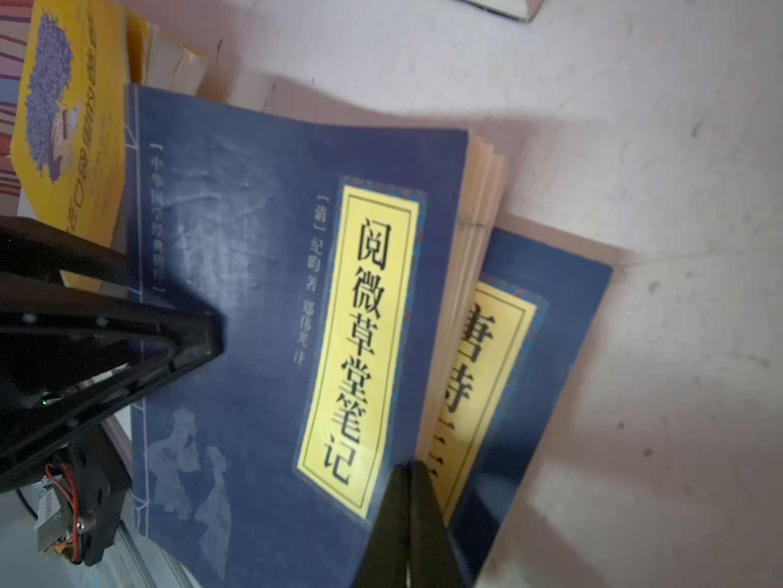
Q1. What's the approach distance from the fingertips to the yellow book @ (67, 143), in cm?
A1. 14.9 cm

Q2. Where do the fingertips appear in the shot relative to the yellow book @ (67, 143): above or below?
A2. below

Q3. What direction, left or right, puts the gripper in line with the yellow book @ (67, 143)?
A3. left

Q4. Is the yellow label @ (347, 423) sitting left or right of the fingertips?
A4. left

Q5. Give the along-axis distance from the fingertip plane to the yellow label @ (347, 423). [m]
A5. 0.014 m

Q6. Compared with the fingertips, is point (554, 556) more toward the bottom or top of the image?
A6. bottom

